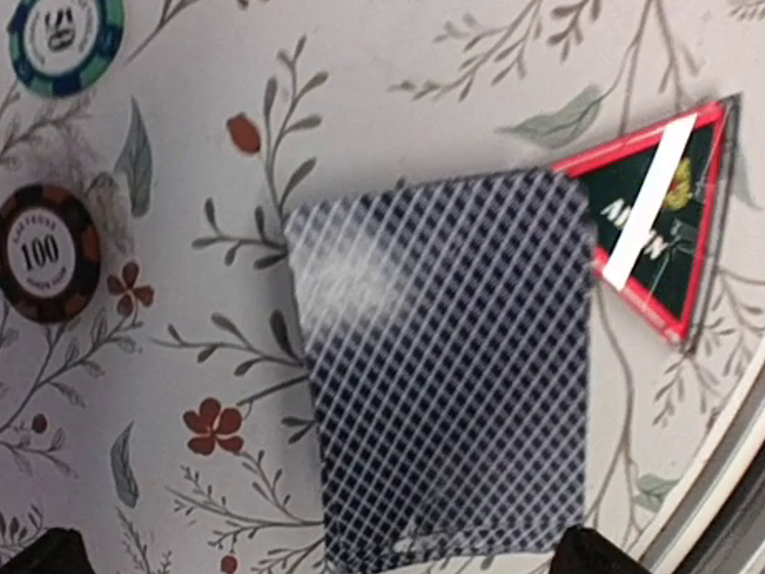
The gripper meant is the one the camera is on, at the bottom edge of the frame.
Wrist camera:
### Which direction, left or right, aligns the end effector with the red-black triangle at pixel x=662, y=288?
right

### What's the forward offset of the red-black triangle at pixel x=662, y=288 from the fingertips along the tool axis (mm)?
50 mm

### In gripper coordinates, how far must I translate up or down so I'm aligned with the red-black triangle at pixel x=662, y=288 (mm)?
up by 31 mm

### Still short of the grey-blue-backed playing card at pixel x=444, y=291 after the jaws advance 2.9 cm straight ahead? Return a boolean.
true

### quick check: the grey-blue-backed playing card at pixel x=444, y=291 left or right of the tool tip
right

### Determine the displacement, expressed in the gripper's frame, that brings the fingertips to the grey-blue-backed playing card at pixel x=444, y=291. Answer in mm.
right by 26 mm, up by 35 mm and forward by 42 mm

